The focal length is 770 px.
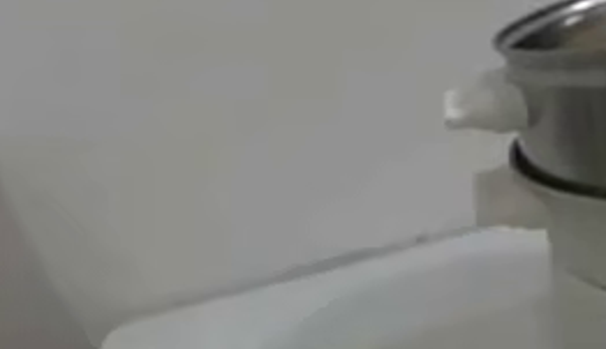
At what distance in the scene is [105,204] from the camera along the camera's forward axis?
2.539 feet

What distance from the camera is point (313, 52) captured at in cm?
74.0

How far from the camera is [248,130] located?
757mm

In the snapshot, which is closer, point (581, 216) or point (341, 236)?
point (581, 216)

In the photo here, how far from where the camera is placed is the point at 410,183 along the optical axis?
771mm

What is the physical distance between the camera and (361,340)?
60.9cm

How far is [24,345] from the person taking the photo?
0.81 meters

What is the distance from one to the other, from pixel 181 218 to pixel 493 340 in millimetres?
353

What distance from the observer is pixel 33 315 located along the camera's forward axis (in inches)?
31.55

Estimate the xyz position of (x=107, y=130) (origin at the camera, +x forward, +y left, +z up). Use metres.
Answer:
(0.756, 0.195, 0.042)

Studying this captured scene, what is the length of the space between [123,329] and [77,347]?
7.5 cm

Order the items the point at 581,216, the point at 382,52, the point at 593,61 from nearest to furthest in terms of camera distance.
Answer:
the point at 593,61 < the point at 581,216 < the point at 382,52

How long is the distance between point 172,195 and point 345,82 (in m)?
0.21

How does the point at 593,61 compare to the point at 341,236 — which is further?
the point at 341,236

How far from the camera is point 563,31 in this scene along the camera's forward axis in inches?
20.45

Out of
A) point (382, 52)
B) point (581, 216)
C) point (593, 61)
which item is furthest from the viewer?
point (382, 52)

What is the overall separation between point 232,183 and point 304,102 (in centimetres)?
10.8

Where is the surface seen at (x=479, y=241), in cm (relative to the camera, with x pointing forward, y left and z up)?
(74.1, -17.0, -6.6)

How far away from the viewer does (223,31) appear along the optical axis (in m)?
0.73

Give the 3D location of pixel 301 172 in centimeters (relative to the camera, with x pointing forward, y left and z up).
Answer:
(76.8, 0.2, 0.1)

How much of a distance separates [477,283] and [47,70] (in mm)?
451

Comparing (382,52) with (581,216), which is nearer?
(581,216)

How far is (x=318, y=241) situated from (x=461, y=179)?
6.16 inches
